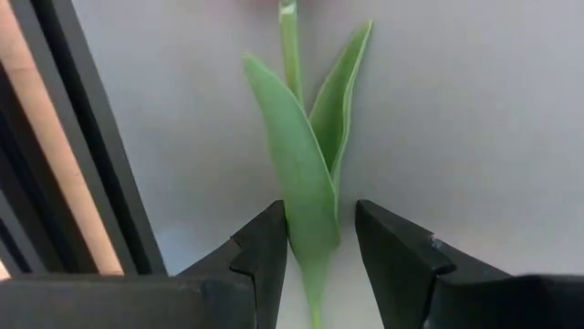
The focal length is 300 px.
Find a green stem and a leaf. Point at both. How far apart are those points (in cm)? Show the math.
Green stem: at (295, 78), depth: about 8.4 cm
Leaf: at (331, 110), depth: about 8.6 cm
Offset in the image plane: about 1.4 cm
Depth offset = 8.6 - 8.4 = 0.2 cm
Distance = sqrt(offset in the image plane^2 + depth offset^2) = sqrt(1.4^2 + 0.2^2) = 1.4 cm
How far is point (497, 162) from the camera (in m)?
0.088
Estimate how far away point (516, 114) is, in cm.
8.2
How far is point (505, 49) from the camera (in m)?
0.076
